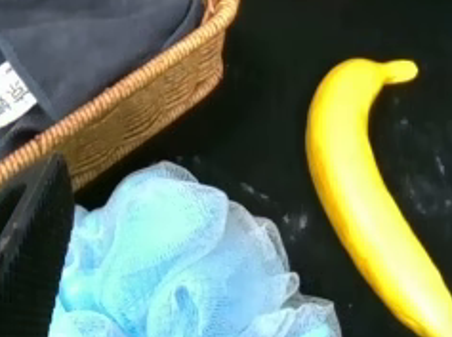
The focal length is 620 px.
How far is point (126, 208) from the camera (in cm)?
23.9
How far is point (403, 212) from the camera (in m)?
0.371
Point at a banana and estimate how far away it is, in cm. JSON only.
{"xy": [378, 237], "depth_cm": 33.1}
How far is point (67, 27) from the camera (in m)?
0.319
